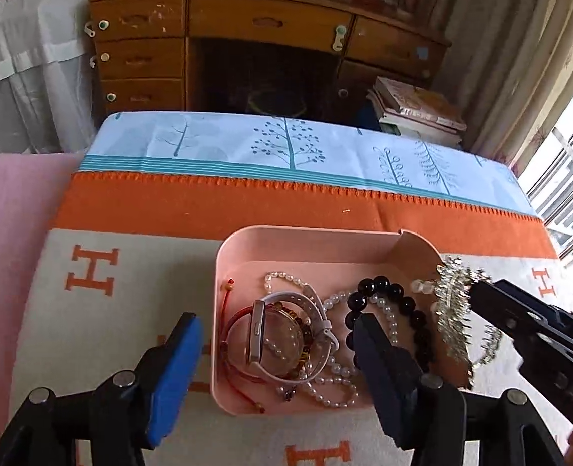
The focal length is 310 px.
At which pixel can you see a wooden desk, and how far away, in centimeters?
(266, 38), 81.1 centimeters

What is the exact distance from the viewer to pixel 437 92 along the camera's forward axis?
908 millimetres

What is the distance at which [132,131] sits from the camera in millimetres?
327

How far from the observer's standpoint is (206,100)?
1165 millimetres

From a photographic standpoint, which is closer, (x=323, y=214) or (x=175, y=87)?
(x=323, y=214)

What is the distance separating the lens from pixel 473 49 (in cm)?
71.3

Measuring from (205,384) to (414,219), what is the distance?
26.2 centimetres

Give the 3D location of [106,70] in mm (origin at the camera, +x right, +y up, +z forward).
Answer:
(-620, 577, 836)

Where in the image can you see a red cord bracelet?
(237, 315)

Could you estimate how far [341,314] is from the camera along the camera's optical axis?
234mm

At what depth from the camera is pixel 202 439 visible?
0.544 feet

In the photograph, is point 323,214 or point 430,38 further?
point 430,38

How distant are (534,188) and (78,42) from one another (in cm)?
158.7

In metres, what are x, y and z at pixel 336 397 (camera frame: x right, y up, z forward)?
(0.037, -0.117, 0.197)

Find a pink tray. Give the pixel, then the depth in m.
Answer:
(306, 239), 0.233 m

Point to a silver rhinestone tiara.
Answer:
(459, 303)

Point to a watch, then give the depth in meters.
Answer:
(261, 336), 0.186 meters

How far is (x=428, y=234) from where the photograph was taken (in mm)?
308

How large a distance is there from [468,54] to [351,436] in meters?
1.05

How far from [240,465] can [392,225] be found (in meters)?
0.26

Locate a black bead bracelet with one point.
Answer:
(401, 298)

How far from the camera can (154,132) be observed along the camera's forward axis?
33.1 centimetres

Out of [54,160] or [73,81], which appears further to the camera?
[73,81]
